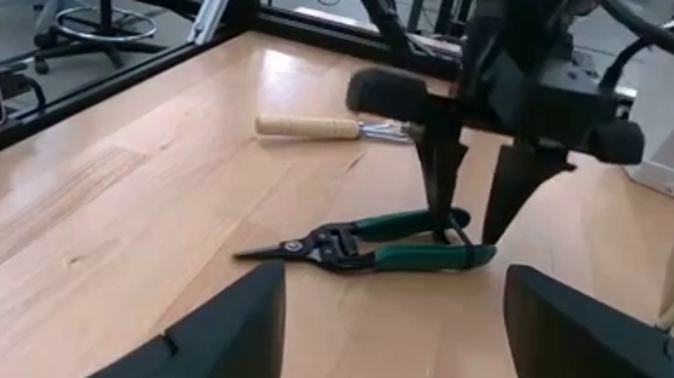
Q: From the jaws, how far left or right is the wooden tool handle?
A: About 2.9 inches to the left, I think.
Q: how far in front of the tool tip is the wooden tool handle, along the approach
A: 14.4 inches or so.
